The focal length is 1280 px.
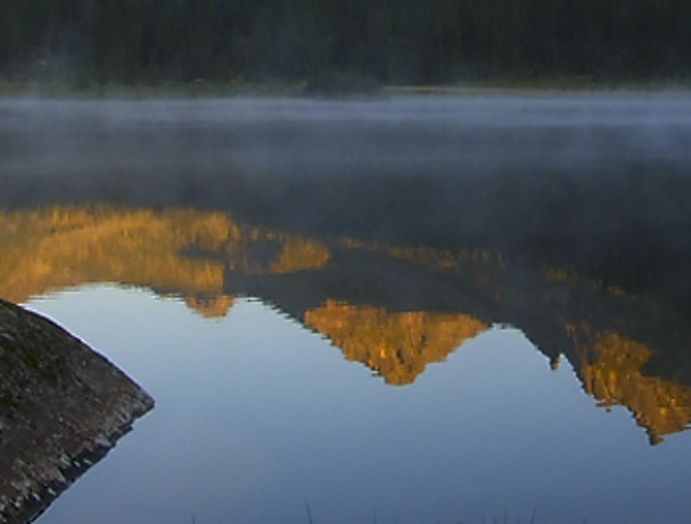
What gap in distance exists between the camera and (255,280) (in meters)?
19.9

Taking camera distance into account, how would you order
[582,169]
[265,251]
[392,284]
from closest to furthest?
[392,284] < [265,251] < [582,169]

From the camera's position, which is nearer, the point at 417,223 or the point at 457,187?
the point at 417,223

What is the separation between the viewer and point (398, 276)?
20.2 m

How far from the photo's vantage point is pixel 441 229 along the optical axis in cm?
2620

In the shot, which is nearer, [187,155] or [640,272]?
[640,272]

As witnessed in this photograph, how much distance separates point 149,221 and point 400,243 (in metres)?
6.40

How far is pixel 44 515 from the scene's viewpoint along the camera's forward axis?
9005mm

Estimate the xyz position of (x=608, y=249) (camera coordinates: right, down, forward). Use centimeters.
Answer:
(479, -24, 2308)

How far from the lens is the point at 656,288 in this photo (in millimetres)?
18906

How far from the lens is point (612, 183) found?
121 feet

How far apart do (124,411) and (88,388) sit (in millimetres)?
380

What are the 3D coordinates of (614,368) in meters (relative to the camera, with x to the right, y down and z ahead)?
(2.90, 1.14, 13.81)

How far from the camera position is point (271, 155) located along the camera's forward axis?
5056 centimetres

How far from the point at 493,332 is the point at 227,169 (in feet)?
91.8

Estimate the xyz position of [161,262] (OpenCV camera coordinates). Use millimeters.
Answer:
(-3086, -8, 21827)

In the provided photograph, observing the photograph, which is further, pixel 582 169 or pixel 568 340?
pixel 582 169

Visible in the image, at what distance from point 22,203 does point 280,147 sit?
26.2 meters

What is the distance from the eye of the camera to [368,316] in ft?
55.5

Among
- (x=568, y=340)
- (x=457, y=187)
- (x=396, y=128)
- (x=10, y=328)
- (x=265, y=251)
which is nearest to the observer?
(x=10, y=328)

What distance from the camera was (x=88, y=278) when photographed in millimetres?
19993

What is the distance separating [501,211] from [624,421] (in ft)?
59.9

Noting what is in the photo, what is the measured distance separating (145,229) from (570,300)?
11.1 meters
